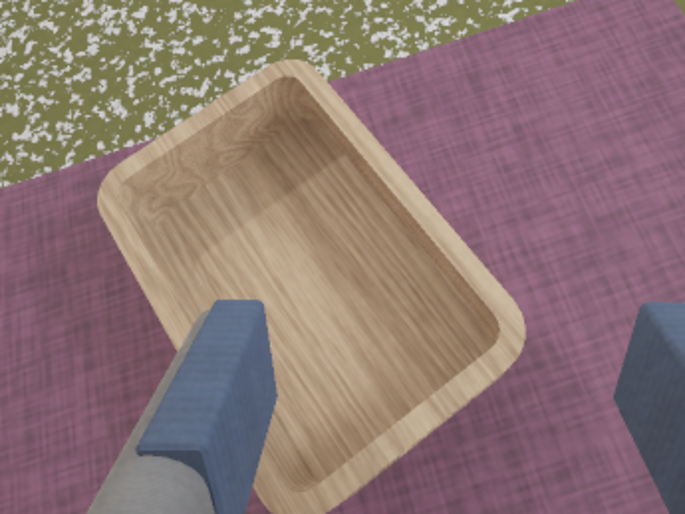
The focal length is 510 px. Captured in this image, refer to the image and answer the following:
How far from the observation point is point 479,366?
0.145 metres

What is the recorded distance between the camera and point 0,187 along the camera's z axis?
0.244m

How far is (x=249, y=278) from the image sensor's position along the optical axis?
20.1cm

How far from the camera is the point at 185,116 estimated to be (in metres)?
0.236

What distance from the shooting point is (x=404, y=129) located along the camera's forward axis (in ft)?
0.689

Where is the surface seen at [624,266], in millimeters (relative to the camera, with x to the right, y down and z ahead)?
(102, 4, 173)

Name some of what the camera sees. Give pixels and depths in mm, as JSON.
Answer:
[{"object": "tray", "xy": [316, 278], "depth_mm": 195}]

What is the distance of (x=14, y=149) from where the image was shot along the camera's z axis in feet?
0.820

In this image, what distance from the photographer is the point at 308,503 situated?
0.473 feet

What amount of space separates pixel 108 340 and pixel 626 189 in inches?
8.13

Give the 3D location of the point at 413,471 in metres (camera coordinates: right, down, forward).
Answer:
(0.024, 0.071, 0.169)

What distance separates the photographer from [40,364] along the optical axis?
212mm

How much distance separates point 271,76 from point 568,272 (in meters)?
0.132
